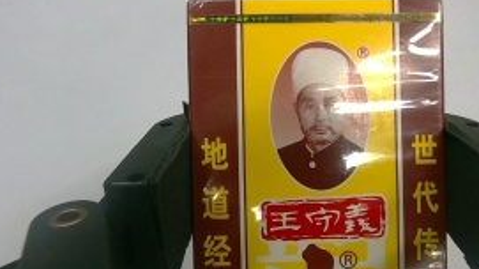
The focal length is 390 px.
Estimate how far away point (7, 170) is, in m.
0.179
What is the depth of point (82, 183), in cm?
18.0
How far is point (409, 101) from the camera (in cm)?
8.9
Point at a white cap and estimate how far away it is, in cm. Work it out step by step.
Position in the image: (319, 62)
Edge pixels: (291, 73), (347, 63)
Size in the image = sqrt((347 - 291)^2 + (73 - 63)^2) = 57 px
True size ≈ 1.3 cm
Depth = focal length * true size / size in the image = 390 * 1.3 / 57 = 8.9 cm
